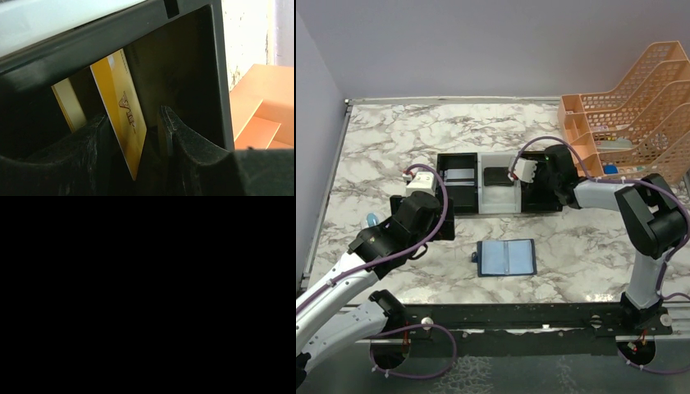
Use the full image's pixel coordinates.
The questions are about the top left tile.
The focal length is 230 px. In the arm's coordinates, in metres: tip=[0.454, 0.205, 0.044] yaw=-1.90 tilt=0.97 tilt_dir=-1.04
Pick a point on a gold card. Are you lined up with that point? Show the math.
Gold card: pixel (122, 106)
Where the gripper would land, going straight down: (129, 107)
Offset right in the image ≈ -0.007 m
Offset up in the image ≈ 0.003 m
Image right, in the arm's axes = (cos(yaw), sin(yaw)) = (cos(-1.90), sin(-1.90)) = (-0.323, -0.946)
Image up, in the arm's axes = (-sin(yaw), cos(yaw)) = (0.946, -0.323)
Move = offset right × image right + offset up × image up = -0.007 × (-0.323, -0.946) + 0.003 × (0.946, -0.323) = (0.005, 0.006) m
New position = tip + move = (0.454, 0.205) + (0.005, 0.006) = (0.459, 0.211) m
Length of the move = √(0.005² + 0.006²) = 0.008 m
Lined up (within 0.02 m)? 0.008 < 0.02, so yes
